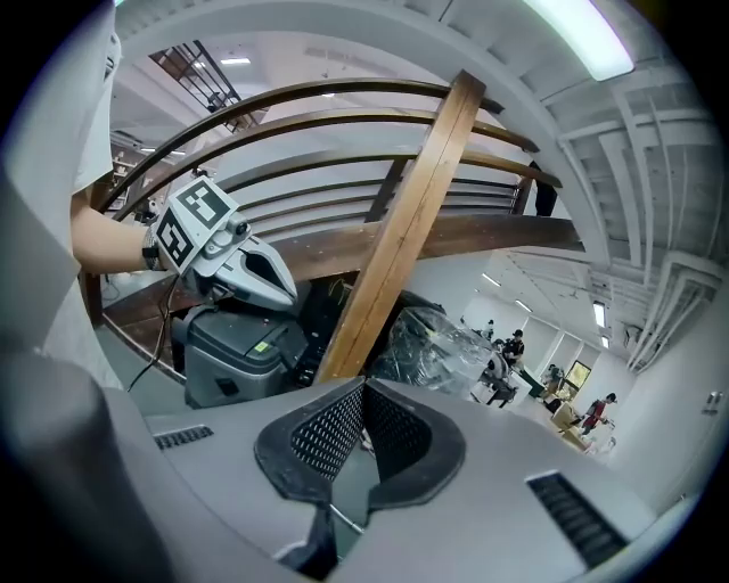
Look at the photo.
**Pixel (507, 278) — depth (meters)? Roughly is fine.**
3.9 m

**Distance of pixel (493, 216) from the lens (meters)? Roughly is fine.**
0.8 m

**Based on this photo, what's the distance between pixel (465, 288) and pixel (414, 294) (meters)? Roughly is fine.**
0.9 m

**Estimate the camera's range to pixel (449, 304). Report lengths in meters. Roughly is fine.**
2.3 m

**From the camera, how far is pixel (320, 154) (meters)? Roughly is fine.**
0.5 m

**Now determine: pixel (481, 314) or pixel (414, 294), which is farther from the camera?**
Pixel (481, 314)

